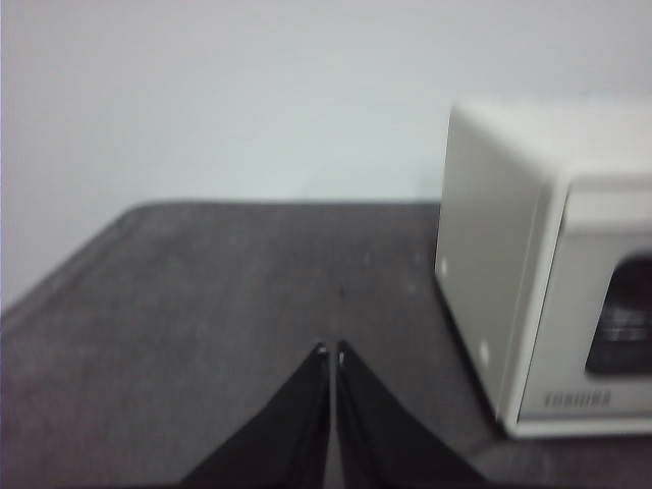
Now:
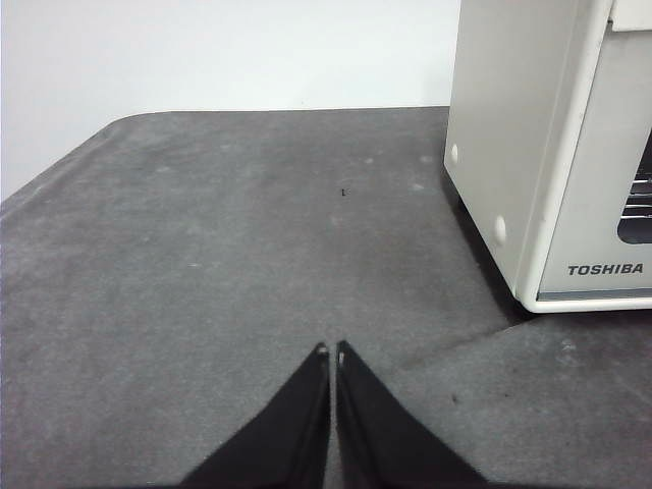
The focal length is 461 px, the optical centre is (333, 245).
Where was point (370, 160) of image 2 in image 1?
[367, 258]
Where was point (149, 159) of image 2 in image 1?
[161, 251]
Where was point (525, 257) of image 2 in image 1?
[505, 385]
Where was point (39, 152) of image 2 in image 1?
[54, 234]
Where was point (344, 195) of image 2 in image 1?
[343, 295]
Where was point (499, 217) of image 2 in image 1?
[483, 342]
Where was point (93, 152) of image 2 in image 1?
[109, 243]
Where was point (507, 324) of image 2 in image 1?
[492, 439]
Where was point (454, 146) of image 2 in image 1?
[443, 260]
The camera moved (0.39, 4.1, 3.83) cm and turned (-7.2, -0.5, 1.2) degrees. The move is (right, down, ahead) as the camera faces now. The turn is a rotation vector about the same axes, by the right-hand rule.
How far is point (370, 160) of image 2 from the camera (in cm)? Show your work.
In image 1: (367, 258)
Lens distortion: small
With the camera's turn undone = (367, 258) rotated by (7.2, 0.5, -1.2) degrees = (371, 199)
Disparity in y = 199 − 160 = 39 px
Pixels from centre = 199 − 245 = -46 px
Depth = (focal length × move down − pixels from centre × move ahead) / disparity = (461 × 4.1 − (-46) × 3.83) / 39 = (1890.1 − (-176.18)) / 39 = 2066.28 / 39 = 53.0 cm
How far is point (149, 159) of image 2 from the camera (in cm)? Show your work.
In image 1: (161, 251)
Lens distortion: small
With the camera's turn undone = (161, 251) rotated by (7.2, 0.5, -1.2) degrees = (164, 197)
Disparity in y = 197 − 159 = 38 px
Pixels from centre = 197 − 245 = -48 px
Depth = (focal length × move down − pixels from centre × move ahead) / disparity = (461 × 4.1 − (-48) × 3.83) / 38 = (1890.1 − (-183.84)) / 38 = 2073.94 / 38 = 54.6 cm
